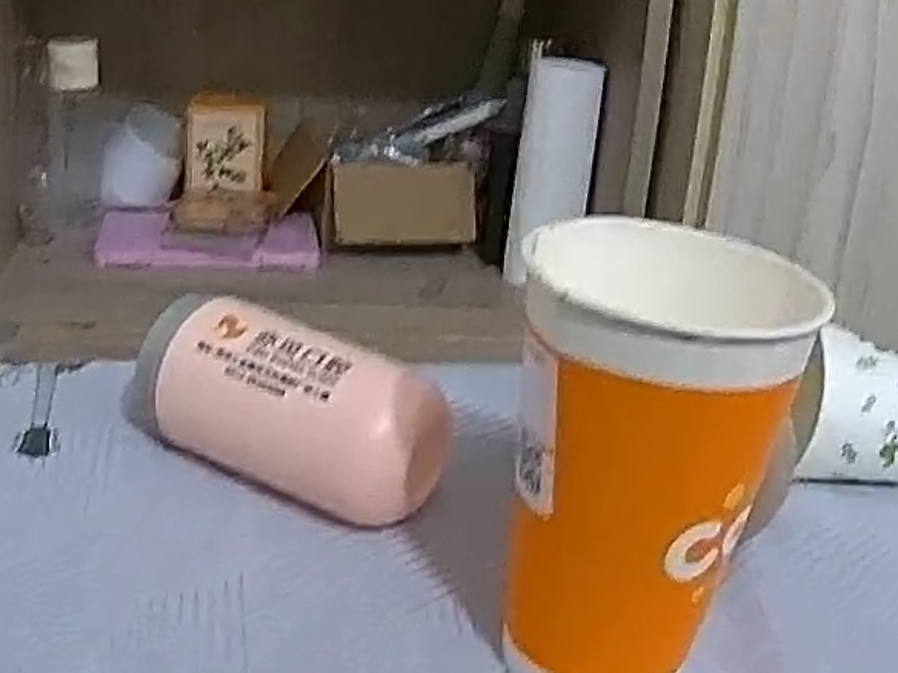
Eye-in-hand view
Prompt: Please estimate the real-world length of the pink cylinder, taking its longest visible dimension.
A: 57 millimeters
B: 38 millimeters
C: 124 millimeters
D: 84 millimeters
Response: C: 124 millimeters

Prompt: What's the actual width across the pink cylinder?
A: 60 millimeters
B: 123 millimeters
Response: A: 60 millimeters

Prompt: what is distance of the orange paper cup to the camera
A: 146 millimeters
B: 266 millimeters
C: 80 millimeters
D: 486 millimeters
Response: B: 266 millimeters

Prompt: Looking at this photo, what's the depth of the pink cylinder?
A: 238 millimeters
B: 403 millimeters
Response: B: 403 millimeters

